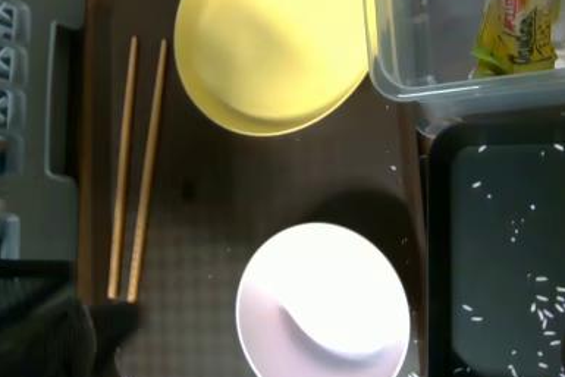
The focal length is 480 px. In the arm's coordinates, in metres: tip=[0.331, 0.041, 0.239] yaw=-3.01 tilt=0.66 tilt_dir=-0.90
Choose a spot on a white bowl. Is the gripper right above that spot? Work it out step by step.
White bowl: pixel (323, 314)
Going straight down, the gripper lands at: (457, 264)
Offset right in the image ≈ -0.095 m
Offset up in the image ≈ -0.039 m
Image right, in the arm's axes = (cos(yaw), sin(yaw)) = (cos(-3.01), sin(-3.01)) = (-0.991, -0.131)
Image up, in the arm's axes = (-sin(yaw), cos(yaw)) = (0.131, -0.991)
Move = offset right · image right + offset up · image up = -0.095 · (-0.991, -0.131) + (-0.039) · (0.131, -0.991) = (0.089, 0.051) m
New position = tip + move = (0.331, 0.041) + (0.089, 0.051) = (0.420, 0.092) m
Distance to move = √(0.089² + 0.051²) = 0.103 m
Lined up (within 0.02 m)? 0.103 ≥ 0.02, so no
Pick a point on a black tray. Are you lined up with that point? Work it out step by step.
Black tray: pixel (483, 264)
Going straight down, the gripper lands at: (457, 264)
Offset right in the image ≈ 0.017 m
Offset up in the image ≈ 0.001 m
Image right, in the arm's axes = (cos(yaw), sin(yaw)) = (cos(-3.01), sin(-3.01)) = (-0.991, -0.131)
Image up, in the arm's axes = (-sin(yaw), cos(yaw)) = (0.131, -0.991)
Move = offset right · image right + offset up · image up = 0.017 · (-0.991, -0.131) + 0.001 · (0.131, -0.991) = (-0.017, -0.003) m
New position = tip + move = (0.331, 0.041) + (-0.017, -0.003) = (0.314, 0.038) m
Distance to move = √((-0.017)² + (-0.003)²) = 0.017 m
Lined up (within 0.02 m)? 0.017 < 0.02, so yes
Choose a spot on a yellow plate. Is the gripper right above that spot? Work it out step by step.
Yellow plate: pixel (269, 40)
Going straight down, the gripper lands at: (457, 264)
Offset right in the image ≈ -0.143 m
Offset up in the image ≈ 0.176 m
Image right, in the arm's axes = (cos(yaw), sin(yaw)) = (cos(-3.01), sin(-3.01)) = (-0.991, -0.131)
Image up, in the arm's axes = (-sin(yaw), cos(yaw)) = (0.131, -0.991)
Move = offset right · image right + offset up · image up = -0.143 · (-0.991, -0.131) + 0.176 · (0.131, -0.991) = (0.165, -0.156) m
New position = tip + move = (0.331, 0.041) + (0.165, -0.156) = (0.496, -0.115) m
Distance to move = √(0.165² + (-0.156)²) = 0.227 m
Lined up (within 0.02 m)? 0.227 ≥ 0.02, so no
